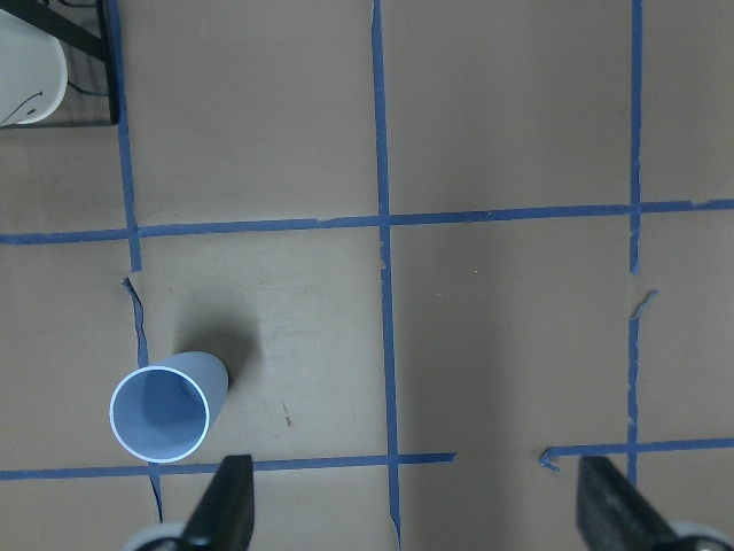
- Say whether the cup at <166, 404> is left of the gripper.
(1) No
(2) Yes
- (2) Yes
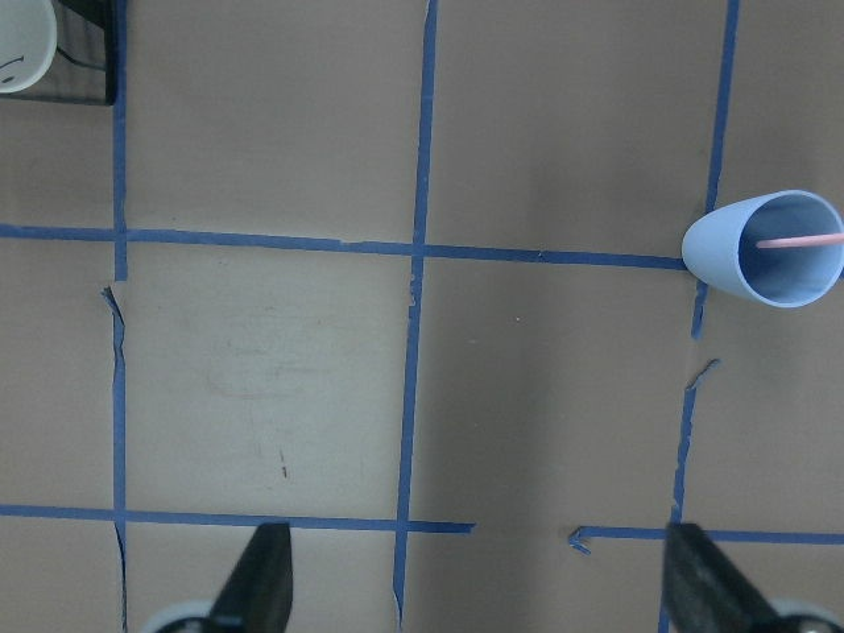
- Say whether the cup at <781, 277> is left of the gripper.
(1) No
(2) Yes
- (1) No
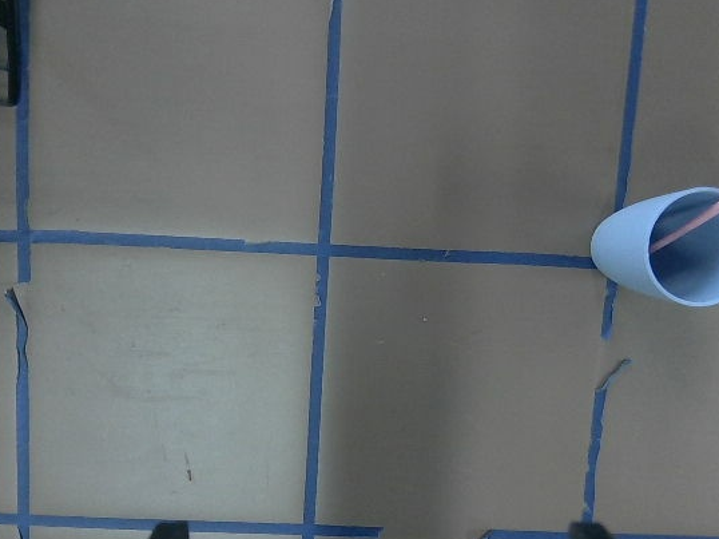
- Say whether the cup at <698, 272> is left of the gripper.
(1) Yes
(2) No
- (2) No
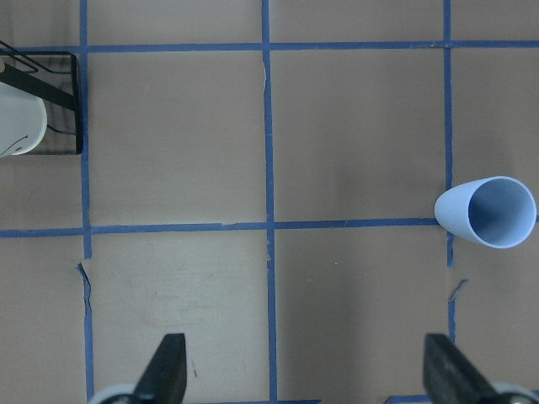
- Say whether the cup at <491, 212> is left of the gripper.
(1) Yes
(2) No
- (2) No
